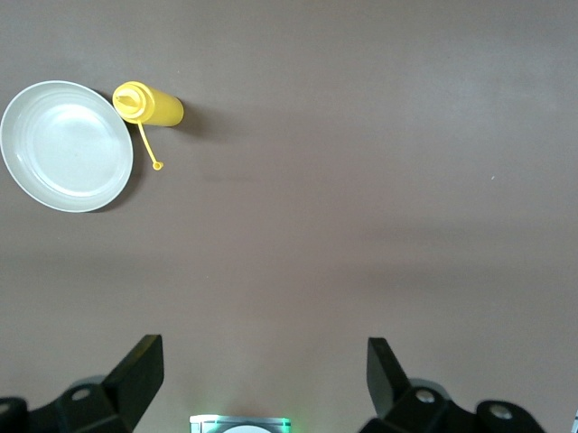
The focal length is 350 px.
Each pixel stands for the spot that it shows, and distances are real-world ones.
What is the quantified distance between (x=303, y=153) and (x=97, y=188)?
0.339 m

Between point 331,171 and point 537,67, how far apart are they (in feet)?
1.177

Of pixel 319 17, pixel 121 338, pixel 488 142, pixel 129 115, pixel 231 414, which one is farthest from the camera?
pixel 231 414

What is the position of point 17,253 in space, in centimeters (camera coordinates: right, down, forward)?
(-47.0, 6.0, 59.4)

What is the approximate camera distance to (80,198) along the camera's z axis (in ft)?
1.849

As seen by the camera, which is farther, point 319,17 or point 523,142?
point 523,142

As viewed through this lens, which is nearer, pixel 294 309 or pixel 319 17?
pixel 319 17

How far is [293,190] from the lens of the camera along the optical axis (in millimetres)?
578

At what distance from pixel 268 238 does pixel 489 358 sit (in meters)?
0.481

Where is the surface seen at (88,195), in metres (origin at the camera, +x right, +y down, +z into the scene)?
(-0.331, -0.037, 0.564)

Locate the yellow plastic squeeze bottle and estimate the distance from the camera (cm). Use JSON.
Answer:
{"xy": [149, 105], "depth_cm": 41.3}

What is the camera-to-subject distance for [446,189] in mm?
583

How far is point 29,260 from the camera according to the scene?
1.959 feet

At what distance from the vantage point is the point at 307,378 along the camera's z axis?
66.2 centimetres

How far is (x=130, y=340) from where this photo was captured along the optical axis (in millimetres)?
637

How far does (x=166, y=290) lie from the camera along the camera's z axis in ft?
2.018

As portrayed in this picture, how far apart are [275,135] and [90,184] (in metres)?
0.309

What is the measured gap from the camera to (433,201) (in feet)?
1.928
